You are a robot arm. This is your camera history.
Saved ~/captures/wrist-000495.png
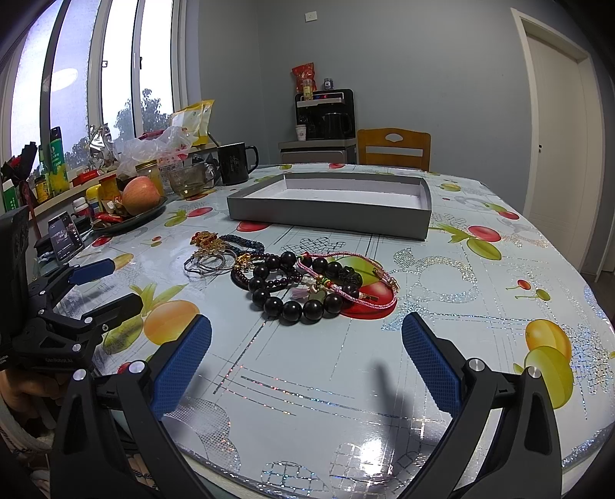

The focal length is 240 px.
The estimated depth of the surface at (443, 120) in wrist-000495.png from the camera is 1117 millimetres.
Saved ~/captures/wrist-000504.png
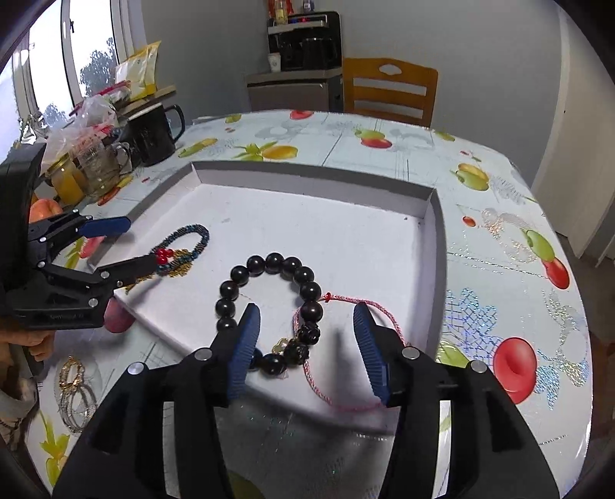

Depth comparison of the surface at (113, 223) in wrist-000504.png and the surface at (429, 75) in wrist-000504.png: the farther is the surface at (429, 75) in wrist-000504.png.
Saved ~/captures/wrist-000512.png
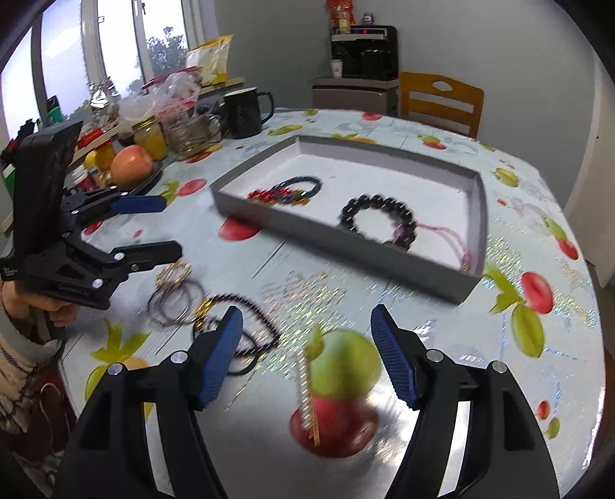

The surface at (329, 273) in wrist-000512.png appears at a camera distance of 198 millimetres.
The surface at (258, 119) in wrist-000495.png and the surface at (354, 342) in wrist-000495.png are 1763 millimetres apart.
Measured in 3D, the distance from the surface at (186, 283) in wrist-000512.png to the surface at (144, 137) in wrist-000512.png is 482 millimetres.
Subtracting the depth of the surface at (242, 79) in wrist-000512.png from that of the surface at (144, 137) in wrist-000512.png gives -535 millimetres.
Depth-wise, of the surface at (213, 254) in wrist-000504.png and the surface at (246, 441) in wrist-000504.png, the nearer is the surface at (246, 441) in wrist-000504.png.
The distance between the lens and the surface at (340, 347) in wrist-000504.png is 138 millimetres.
